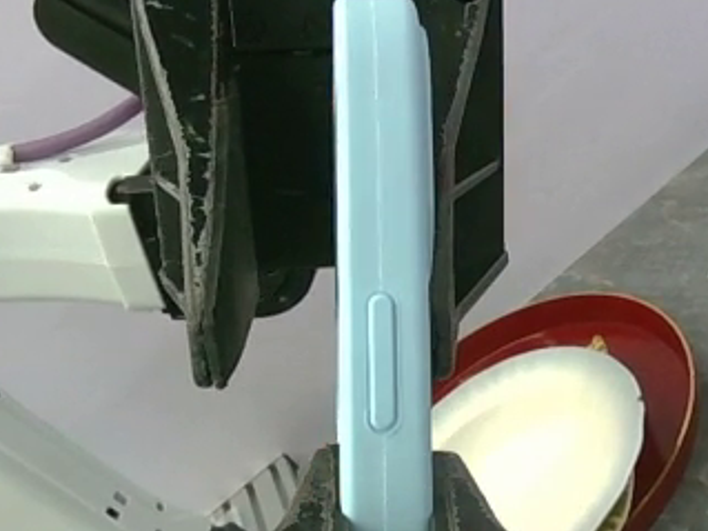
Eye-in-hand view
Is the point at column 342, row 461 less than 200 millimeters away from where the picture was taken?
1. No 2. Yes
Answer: 2
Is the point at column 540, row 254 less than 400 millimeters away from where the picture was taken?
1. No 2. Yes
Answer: 1
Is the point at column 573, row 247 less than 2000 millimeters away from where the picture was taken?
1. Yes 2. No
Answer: 1
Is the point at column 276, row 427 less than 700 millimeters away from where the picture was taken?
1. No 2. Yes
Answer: 1
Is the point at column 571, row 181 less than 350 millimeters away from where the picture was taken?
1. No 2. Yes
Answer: 1
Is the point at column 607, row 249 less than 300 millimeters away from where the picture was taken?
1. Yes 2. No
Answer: 2
